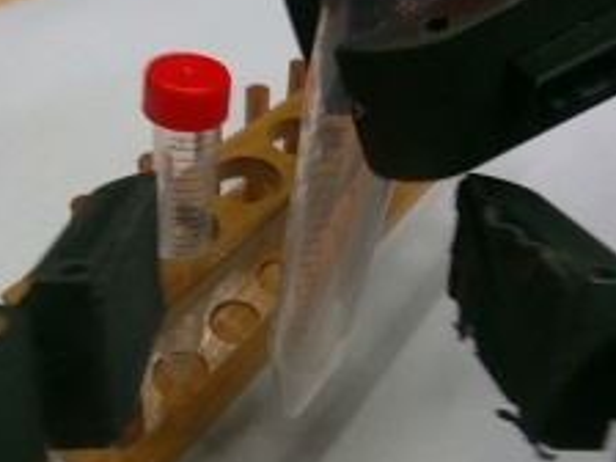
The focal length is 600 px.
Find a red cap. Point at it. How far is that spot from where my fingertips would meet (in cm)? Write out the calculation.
Where the fingertips would meet: at (304, 238), depth ≈ 11.4 cm
Red cap: at (185, 78), depth ≈ 13.8 cm
Forward = object depth − fingertip depth = 13.8 − 11.4 = 2.4 cm
Right of the fingertips ≈ -2.5 cm
Down from the fingertips ≈ -3.5 cm
Distance = √(forward² + right² + down²) = √(2.4² + (-2.5)² + (-3.5)²) = 4.9 cm
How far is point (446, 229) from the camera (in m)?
0.299
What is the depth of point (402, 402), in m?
0.227
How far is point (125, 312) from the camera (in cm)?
8.3
